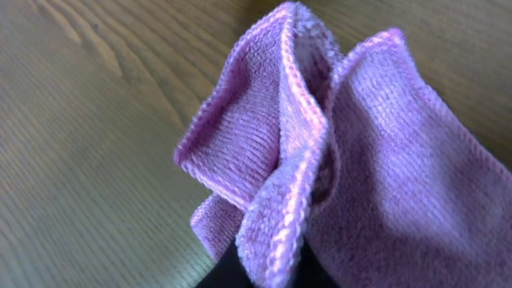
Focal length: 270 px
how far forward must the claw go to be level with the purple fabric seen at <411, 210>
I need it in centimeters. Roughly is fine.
3 cm
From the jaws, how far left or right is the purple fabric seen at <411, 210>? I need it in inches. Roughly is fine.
right 3 in
